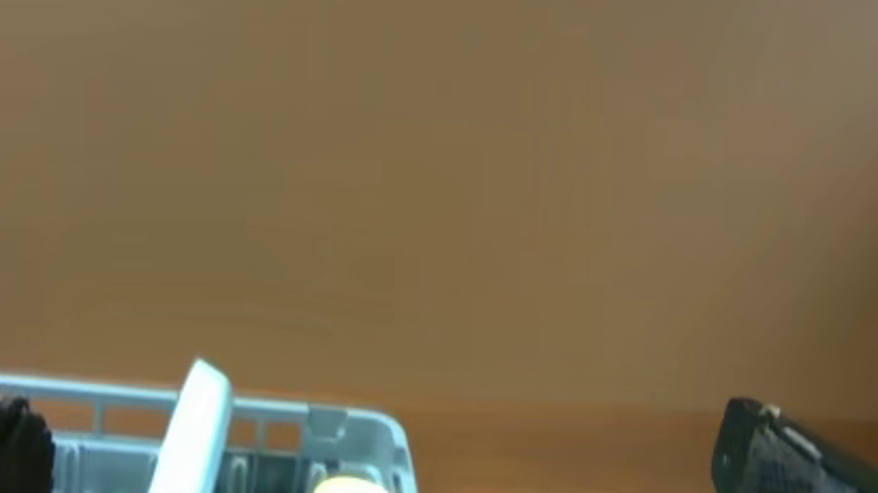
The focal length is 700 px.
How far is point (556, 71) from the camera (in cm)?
65.5
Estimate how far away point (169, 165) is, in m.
0.629
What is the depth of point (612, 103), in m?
0.672
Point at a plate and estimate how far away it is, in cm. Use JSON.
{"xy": [189, 466], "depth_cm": 28.0}
